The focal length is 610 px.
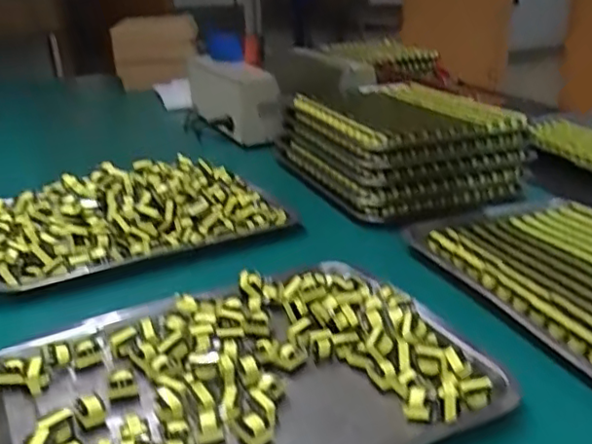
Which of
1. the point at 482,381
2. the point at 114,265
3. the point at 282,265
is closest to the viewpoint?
the point at 482,381

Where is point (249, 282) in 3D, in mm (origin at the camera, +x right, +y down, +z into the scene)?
(-46, 60, 606)

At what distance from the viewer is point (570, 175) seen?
3.441 ft

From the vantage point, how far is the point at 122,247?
71.5 centimetres

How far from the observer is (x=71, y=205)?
72.5 cm

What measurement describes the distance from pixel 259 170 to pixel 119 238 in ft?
1.69

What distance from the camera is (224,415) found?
1.500ft

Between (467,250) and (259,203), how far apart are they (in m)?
0.29

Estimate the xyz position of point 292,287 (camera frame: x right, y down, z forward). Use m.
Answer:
(-0.003, 0.067, 0.621)

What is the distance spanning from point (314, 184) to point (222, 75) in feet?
1.14

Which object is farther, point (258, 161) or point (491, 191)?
point (258, 161)

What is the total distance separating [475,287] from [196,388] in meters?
0.33

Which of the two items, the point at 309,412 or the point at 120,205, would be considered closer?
the point at 309,412

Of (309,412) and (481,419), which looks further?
(309,412)

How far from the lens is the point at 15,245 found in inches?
26.71

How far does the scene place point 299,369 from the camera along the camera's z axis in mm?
533

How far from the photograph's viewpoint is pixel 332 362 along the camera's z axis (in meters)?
0.55

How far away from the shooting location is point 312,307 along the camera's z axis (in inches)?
22.78

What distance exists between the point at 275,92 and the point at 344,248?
1.548ft

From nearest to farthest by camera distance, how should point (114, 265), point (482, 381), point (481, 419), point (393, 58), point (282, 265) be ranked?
point (481, 419) < point (482, 381) < point (114, 265) < point (282, 265) < point (393, 58)

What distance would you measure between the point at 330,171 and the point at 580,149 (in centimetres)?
44.7

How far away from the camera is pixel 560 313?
22.57 inches

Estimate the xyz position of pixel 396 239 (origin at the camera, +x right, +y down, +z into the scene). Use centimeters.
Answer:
(13.4, 2.3, 80.8)
